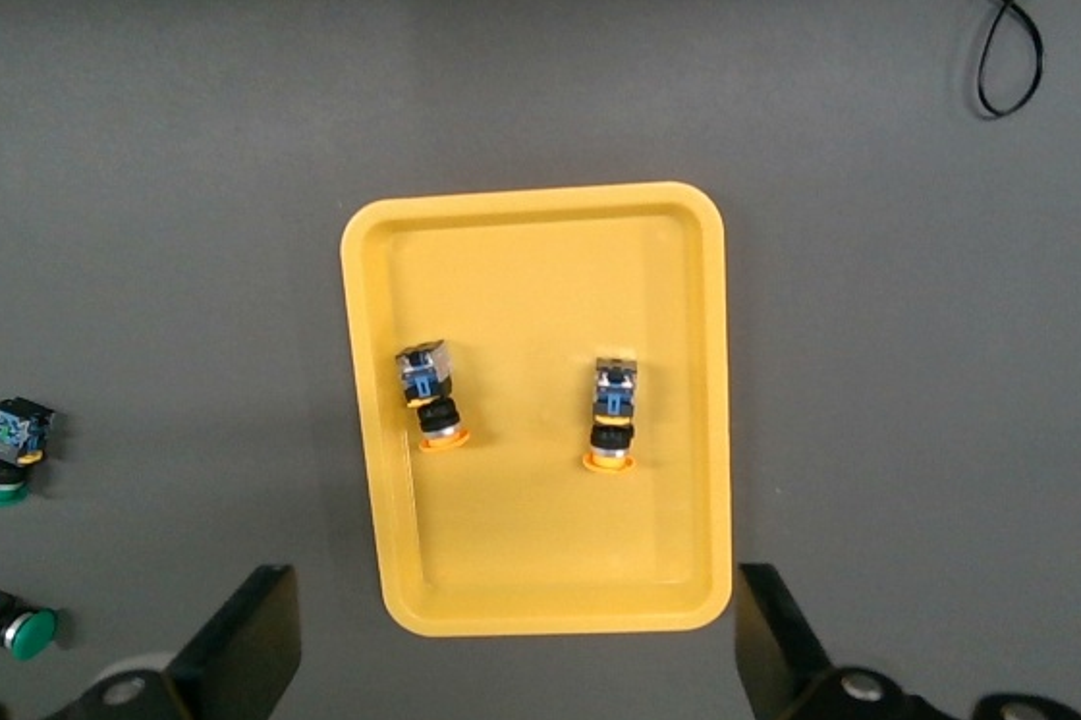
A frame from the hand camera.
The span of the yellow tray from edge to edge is 10 inches.
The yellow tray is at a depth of 23 inches.
